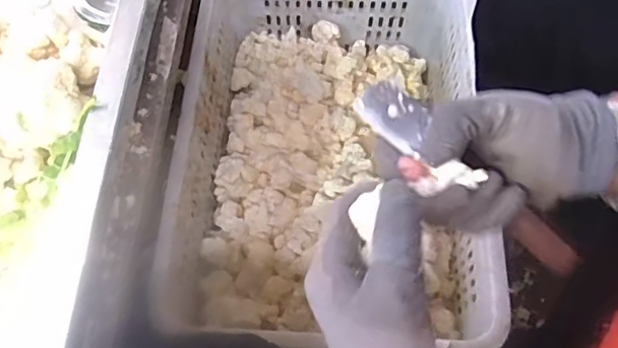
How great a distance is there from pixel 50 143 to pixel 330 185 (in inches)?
14.24

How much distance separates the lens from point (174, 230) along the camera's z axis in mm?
622

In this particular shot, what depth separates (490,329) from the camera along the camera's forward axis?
1.860 ft

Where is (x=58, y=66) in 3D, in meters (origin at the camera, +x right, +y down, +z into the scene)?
(-0.225, -0.097, 0.495)

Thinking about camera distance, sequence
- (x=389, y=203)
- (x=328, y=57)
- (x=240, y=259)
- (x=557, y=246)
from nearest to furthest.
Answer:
(x=389, y=203), (x=557, y=246), (x=240, y=259), (x=328, y=57)

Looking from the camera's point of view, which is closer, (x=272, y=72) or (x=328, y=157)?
(x=328, y=157)

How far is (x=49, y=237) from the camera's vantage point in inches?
19.35

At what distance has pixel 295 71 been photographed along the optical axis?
85.8cm

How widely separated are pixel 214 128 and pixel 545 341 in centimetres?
48.9

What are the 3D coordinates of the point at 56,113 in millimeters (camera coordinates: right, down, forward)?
(-223, -54, 488)

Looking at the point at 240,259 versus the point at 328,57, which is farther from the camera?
the point at 328,57

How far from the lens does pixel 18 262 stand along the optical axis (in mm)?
494

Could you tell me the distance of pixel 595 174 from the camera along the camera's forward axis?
0.35 metres

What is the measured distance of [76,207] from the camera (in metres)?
0.49

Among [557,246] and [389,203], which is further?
[557,246]

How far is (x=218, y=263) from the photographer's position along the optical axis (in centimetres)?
75.0

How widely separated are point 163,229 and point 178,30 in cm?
21.2

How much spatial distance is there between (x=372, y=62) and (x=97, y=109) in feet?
1.70

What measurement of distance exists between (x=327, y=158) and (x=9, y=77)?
428mm

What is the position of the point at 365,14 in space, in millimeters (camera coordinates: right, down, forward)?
(86, -247, 872)

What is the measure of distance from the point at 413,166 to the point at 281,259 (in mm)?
420

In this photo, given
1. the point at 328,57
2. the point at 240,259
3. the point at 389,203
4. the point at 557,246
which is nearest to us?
the point at 389,203

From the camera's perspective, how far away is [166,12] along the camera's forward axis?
0.59 metres
